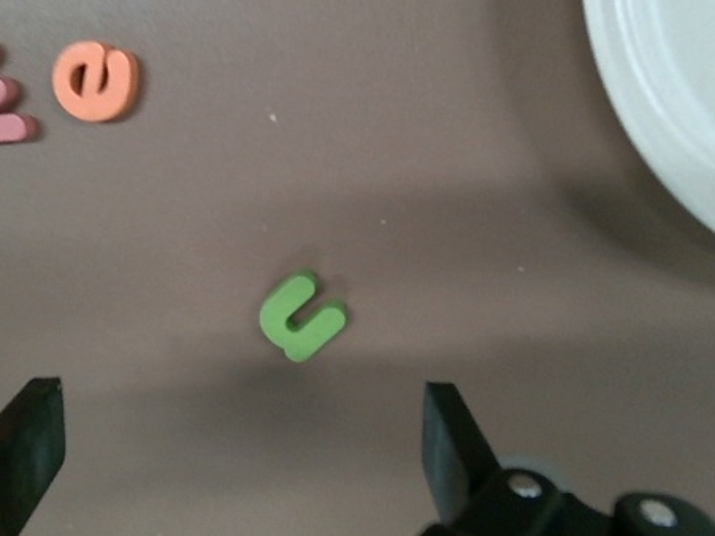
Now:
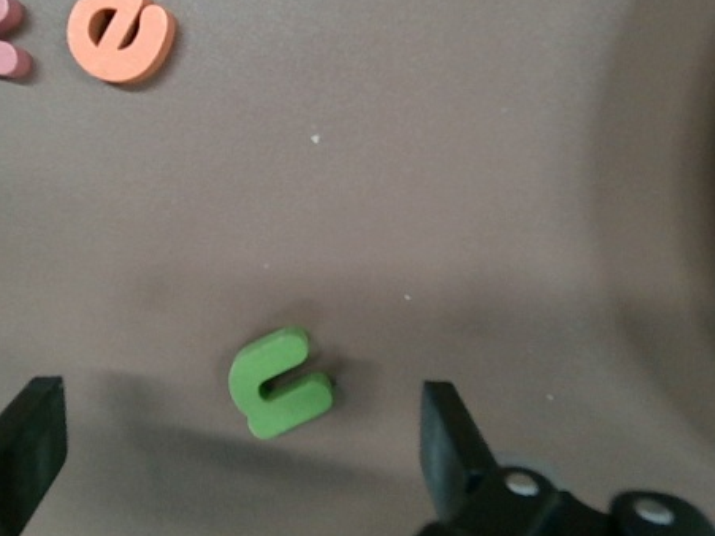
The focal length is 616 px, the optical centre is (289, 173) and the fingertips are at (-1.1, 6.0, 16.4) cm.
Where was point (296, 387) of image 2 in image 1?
[315, 315]
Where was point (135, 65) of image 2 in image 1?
[115, 102]
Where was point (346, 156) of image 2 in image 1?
[301, 123]
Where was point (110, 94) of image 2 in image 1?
[103, 130]
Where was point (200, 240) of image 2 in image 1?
[207, 222]
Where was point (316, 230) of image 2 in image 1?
[295, 189]
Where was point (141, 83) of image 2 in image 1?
[124, 114]
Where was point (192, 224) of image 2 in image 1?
[197, 212]
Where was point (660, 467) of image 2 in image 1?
[625, 299]
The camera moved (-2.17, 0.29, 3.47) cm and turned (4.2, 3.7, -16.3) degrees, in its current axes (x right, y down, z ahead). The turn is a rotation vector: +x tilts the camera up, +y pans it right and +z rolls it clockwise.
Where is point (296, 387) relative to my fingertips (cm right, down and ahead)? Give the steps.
Same point in image 1: (315, 315)
Lens distortion: small
With the camera's turn undone = (315, 315) rotated by (-4.2, -3.7, 16.3) degrees = (228, 359)
Parallax in x = 228 − 296 = -68 px
Pixels from centre = 228 − 289 = -61 px
Depth = (focal length × move right − pixels from centre × move ahead) ÷ parallax = (616 × (-2.17) − (-61) × 3.47) ÷ (-68) = (-1336.72 − (-211.67)) ÷ (-68) = -1125.05 ÷ (-68) = 16.5 cm
Right of the camera = (x − centre x) × depth ÷ focal length = (296 − 289) × 16.5 ÷ 616 = 0.2 cm
Down from the camera = (y − centre y) × depth ÷ focal length = (387 − 173) × 16.5 ÷ 616 = 5.7 cm
Offset = (right, down, depth) − fingertips = (0.2, 5.7, 16.5) − (-1.1, 6.0, 16.4) = (1.3, -0.3, 0.1) cm
Would closing now pinch that exact spot? yes
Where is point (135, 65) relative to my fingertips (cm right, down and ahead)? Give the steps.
Same point in image 1: (115, 102)
Lens distortion: small
With the camera's turn undone = (115, 102) rotated by (-4.2, -3.7, 16.3) degrees = (94, 94)
Parallax in x = 94 − 135 = -41 px
Pixels from centre = 94 − 289 = -195 px
Depth = (focal length × move right − pixels from centre × move ahead) ÷ parallax = (616 × (-2.17) − (-195) × 3.47) ÷ (-41) = (-1336.72 − (-676.65)) ÷ (-41) = -660.07 ÷ (-41) = 16.1 cm
Right of the camera = (x − centre x) × depth ÷ focal length = (135 − 289) × 16.1 ÷ 616 = -4.0 cm
Down from the camera = (y − centre y) × depth ÷ focal length = (65 − 173) × 16.1 ÷ 616 = -2.8 cm
Offset = (right, down, depth) − fingertips = (-4.0, -2.8, 16.1) − (-1.1, 6.0, 16.4) = (-2.9, -8.8, -0.3) cm
Would closing now pinch that exact spot? no
